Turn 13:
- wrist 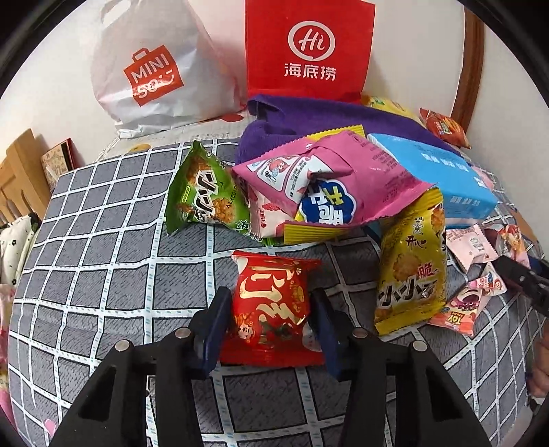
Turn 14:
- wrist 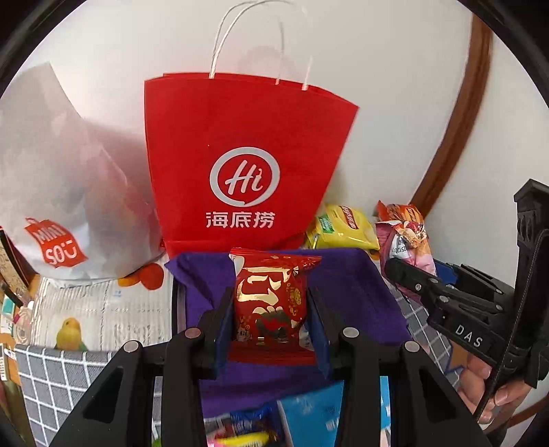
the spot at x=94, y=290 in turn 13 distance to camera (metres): 0.12
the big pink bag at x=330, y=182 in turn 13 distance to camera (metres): 0.10
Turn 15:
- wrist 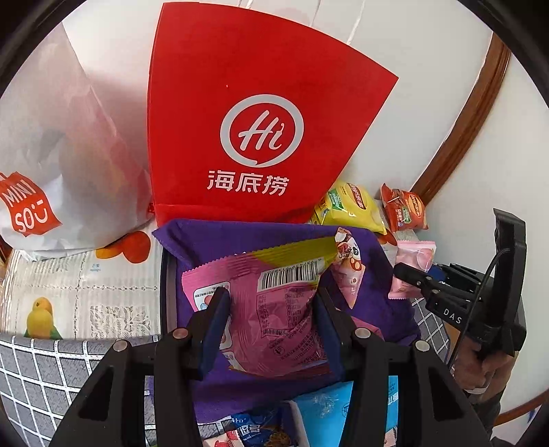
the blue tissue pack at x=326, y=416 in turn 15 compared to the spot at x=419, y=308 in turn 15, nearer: blue tissue pack at x=326, y=416 in turn 15
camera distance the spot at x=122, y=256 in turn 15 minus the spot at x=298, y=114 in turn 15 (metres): 0.04
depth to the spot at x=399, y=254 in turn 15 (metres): 0.21
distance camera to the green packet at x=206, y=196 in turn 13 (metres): 0.13
